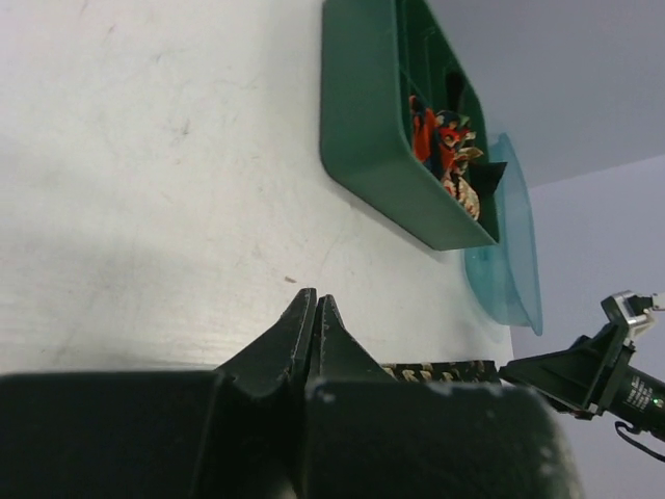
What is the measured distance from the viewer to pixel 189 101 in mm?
255

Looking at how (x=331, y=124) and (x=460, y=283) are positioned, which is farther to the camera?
(x=460, y=283)

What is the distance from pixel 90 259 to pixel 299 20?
1.002 feet

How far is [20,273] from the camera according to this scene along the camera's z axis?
0.540 ft

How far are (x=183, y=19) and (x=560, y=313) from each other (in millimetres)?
876

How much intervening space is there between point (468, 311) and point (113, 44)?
58.3 cm

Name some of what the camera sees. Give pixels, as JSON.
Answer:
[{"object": "long tie", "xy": [436, 370]}]

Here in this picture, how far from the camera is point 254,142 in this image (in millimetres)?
298

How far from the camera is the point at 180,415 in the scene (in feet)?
0.102

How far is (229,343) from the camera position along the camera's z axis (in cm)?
24.7

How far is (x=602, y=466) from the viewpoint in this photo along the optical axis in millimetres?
752

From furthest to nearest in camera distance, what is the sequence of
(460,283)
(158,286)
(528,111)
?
1. (528,111)
2. (460,283)
3. (158,286)

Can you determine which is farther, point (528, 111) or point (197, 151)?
point (528, 111)

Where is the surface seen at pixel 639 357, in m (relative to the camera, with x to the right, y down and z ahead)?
(0.582, 0.193, 0.759)

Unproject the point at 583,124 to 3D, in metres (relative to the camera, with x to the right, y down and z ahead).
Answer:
(0.450, -0.231, 0.719)

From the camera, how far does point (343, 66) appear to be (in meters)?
0.373

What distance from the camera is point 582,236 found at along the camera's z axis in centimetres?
87.1

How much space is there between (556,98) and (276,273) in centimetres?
60.9
